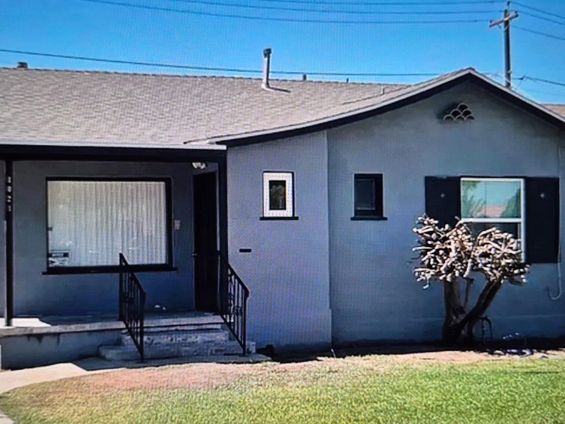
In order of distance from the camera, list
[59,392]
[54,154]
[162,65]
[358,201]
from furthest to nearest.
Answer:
[162,65], [358,201], [54,154], [59,392]

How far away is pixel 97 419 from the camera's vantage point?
8926 millimetres

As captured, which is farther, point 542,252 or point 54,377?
point 542,252

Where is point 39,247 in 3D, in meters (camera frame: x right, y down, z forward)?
(-3.60, 0.52, 14.24)

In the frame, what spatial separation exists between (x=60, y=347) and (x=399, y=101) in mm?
6188

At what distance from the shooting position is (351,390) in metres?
10.5

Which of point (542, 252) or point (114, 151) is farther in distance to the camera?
point (542, 252)

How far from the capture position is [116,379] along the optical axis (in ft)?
36.0

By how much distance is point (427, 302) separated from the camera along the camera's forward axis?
15262mm

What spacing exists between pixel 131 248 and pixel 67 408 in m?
5.64

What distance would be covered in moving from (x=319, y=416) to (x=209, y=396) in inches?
56.0

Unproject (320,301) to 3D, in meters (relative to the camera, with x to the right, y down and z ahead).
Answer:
(0.57, 1.35, 14.39)

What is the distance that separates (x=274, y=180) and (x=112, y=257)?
285cm

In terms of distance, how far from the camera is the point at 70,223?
14.6m

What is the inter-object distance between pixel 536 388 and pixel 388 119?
560cm

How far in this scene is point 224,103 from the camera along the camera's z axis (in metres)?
16.7

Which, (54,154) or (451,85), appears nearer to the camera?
(54,154)

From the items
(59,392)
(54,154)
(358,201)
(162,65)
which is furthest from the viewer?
(162,65)

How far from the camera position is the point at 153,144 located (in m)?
13.3

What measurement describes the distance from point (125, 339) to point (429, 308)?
16.6 ft

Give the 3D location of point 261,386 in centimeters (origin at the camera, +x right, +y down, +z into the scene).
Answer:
(-23, 194, 1063)

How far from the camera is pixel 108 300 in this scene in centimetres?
1459

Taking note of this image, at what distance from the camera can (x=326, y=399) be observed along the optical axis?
392 inches
